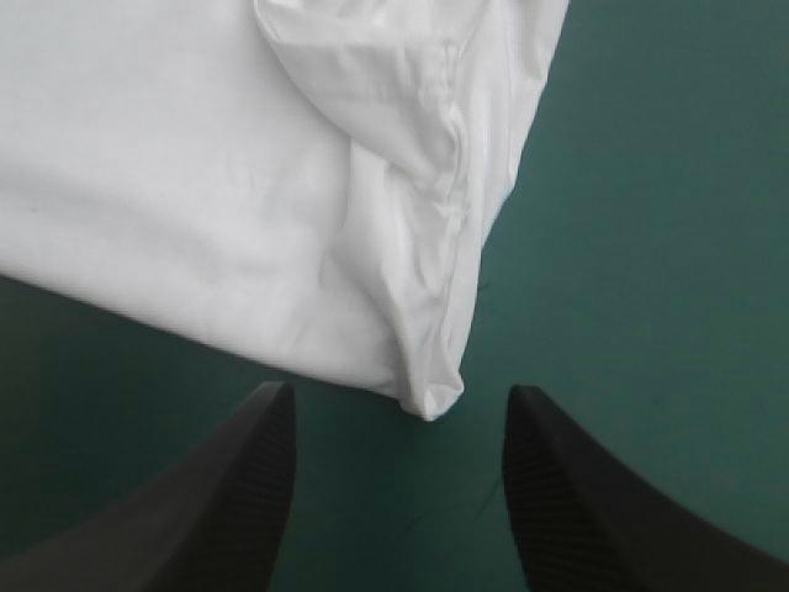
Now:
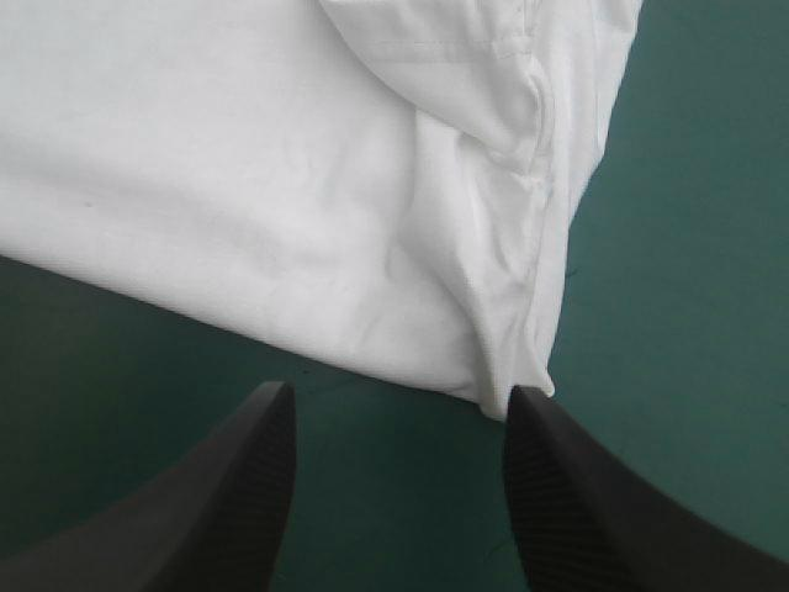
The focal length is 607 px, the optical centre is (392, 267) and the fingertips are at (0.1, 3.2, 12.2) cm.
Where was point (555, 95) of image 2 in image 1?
[471, 136]
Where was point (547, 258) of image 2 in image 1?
[461, 276]
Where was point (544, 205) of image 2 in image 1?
[458, 231]
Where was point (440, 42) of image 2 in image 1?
[374, 86]
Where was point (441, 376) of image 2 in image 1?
[366, 376]
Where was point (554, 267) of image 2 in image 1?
[467, 283]
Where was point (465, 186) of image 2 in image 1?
[391, 210]
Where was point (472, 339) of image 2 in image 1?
[393, 344]
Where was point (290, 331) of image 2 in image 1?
[228, 333]
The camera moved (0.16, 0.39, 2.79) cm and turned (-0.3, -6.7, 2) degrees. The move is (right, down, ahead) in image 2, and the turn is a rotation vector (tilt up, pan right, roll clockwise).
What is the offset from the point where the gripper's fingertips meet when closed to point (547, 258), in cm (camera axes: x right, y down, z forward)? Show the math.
In image 1: (461, 276)
Lens distortion: small
Without the rotation = (461, 276) rotated by (0.3, 6.7, -2) degrees = (534, 269)
Shift in x = 534 − 547 = -13 px
Pixels from centre = 534 − 392 = 142 px
Depth = (focal length × move right − pixels from centre × move ahead) ÷ shift = (607 × 0.16 − 142 × 2.79) ÷ (-13) = (97.12 − 396.18) ÷ (-13) = -299.06 ÷ (-13) = 23.0 cm
Right of the camera = (x − centre x) × depth ÷ focal length = (547 − 392) × 23.0 ÷ 607 = 5.9 cm
Down from the camera = (y − centre y) × depth ÷ focal length = (258 − 267) × 23.0 ÷ 607 = -0.3 cm
Offset = (right, down, depth) − fingertips = (5.9, -0.3, 23.0) − (0.1, 3.2, 12.2) = (5.8, -3.5, 10.8) cm
Between the fingers? no
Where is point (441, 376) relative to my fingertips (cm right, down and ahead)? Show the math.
In image 1: (366, 376)
Lens distortion: small
Without the rotation = (366, 376) rotated by (0.3, 6.7, -2) degrees = (441, 373)
Shift in y = 373 − 376 = -3 px, too small to triangulate
Depth by eye ≈ 21.8 cm
Right of the camera = (x − centre x) × depth ÷ focal length = (441 − 392) × 21.8 ÷ 607 = 1.8 cm
Down from the camera = (y − centre y) × depth ÷ focal length = (376 − 267) × 21.8 ÷ 607 = 3.9 cm
Offset = (right, down, depth) − fingertips = (1.8, 3.9, 21.8) − (0.1, 3.2, 12.2) = (1.7, 0.7, 9.6) cm
Between the fingers? no
